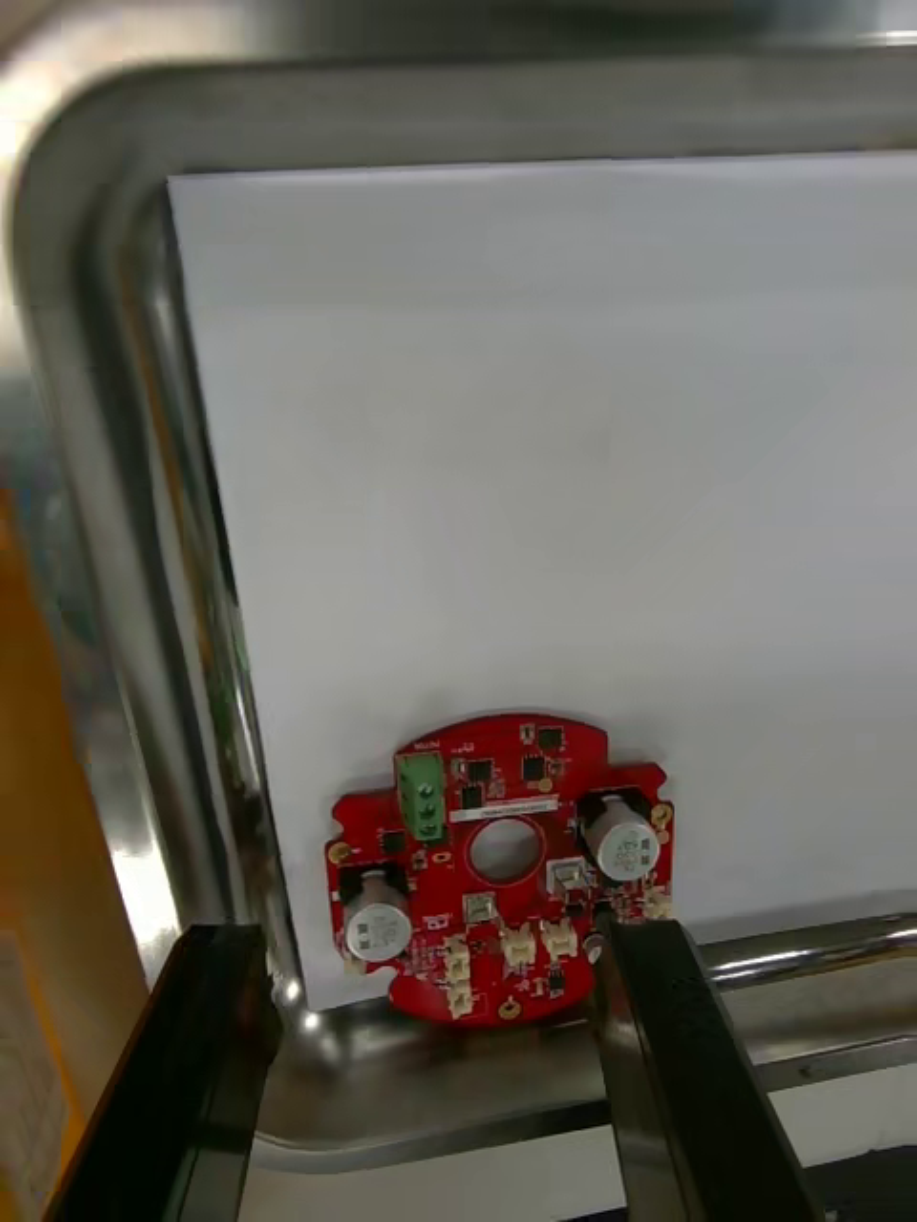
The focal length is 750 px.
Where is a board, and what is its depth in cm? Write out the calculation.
Location: (503, 869)
Endpoints: (328, 891), (673, 848)
Span in pixels = sqrt((673 - 328)^2 + (891 - 848)^2) = 348 px
Actual span: about 9.2 cm
Distance from the camera = focal length * actual span / span in pixels = 750 * 9.2 / 348 = 19.8 cm
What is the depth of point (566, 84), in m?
0.120
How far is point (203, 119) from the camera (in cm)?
11.9
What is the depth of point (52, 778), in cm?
17.3
